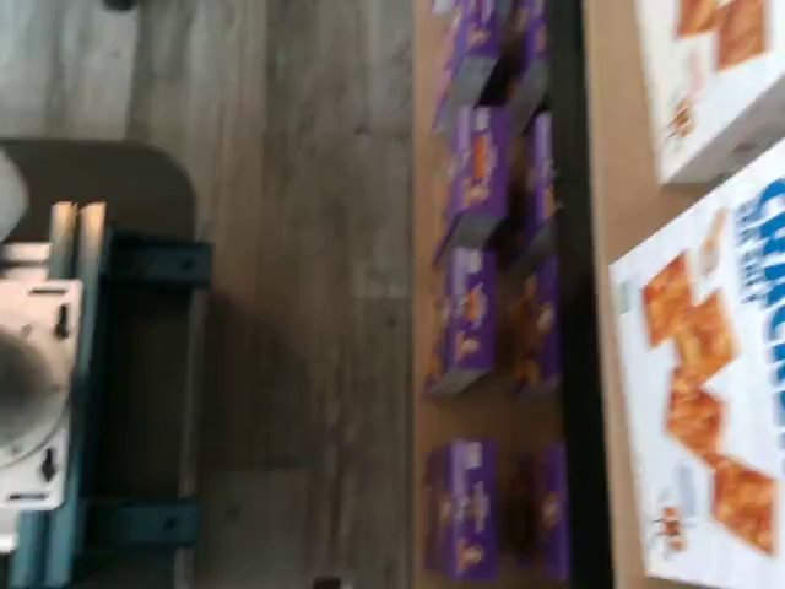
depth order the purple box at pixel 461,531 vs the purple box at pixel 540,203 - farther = the purple box at pixel 540,203
